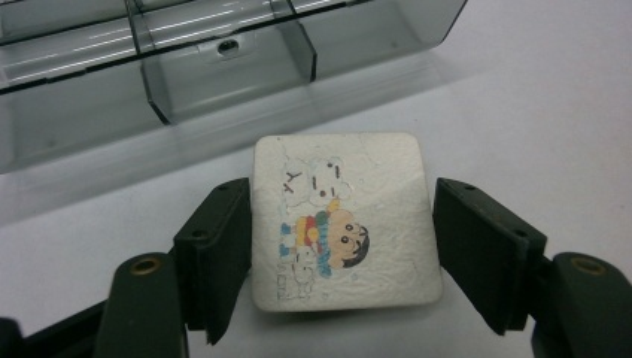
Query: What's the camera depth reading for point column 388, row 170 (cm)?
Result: Point column 388, row 170 has a depth from the camera of 9.9 centimetres.
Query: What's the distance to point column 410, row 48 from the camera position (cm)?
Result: The range from the camera to point column 410, row 48 is 14.2 centimetres.
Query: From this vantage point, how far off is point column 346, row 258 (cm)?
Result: The distance between the camera and point column 346, row 258 comes out to 8.9 centimetres.
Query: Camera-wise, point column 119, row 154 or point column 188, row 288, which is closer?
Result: Of point column 119, row 154 and point column 188, row 288, the lower depth value goes to point column 188, row 288.
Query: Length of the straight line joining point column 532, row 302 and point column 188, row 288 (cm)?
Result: Point column 532, row 302 and point column 188, row 288 sit about 7.2 centimetres from each other.
